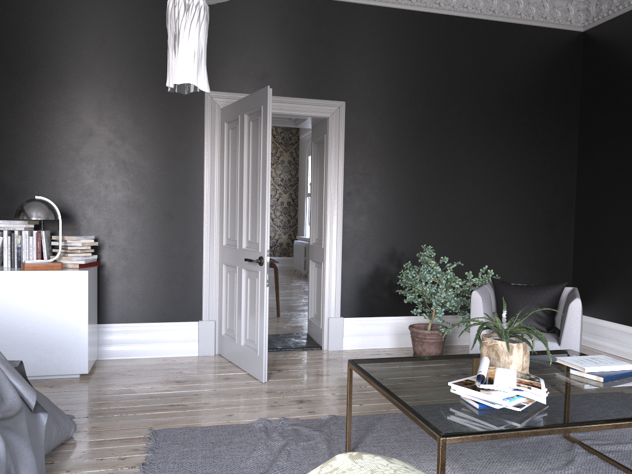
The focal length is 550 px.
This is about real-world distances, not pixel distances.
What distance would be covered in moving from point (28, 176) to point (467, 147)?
434 cm

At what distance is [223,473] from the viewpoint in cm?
284

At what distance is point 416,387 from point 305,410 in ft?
4.84

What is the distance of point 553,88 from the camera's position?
6139 mm

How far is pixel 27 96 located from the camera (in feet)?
15.8

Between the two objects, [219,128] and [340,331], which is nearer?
[219,128]

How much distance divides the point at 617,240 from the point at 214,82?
4.39 metres

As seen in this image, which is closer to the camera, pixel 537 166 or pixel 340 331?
pixel 340 331

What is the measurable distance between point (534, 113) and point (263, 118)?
3.35 meters

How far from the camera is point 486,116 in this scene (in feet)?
19.5

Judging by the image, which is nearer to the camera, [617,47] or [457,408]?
[457,408]

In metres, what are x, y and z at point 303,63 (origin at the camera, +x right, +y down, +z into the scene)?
(-0.13, -1.83, 5.41)

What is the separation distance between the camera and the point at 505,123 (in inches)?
237

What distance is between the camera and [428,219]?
5843 mm

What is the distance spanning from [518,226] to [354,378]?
9.16 feet

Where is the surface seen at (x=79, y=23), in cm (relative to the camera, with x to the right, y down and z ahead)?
(-211, -200, 489)

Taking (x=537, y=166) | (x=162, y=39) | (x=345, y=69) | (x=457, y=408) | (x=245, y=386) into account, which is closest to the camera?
(x=457, y=408)

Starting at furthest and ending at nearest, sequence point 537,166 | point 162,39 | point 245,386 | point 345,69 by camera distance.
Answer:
point 537,166
point 345,69
point 162,39
point 245,386

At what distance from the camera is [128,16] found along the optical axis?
4.99m

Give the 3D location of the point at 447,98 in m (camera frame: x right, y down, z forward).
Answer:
(1.40, -1.59, 5.82)

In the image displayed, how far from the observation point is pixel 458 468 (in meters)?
2.96

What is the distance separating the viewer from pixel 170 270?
5202 mm

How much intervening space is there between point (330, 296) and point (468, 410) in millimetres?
3405
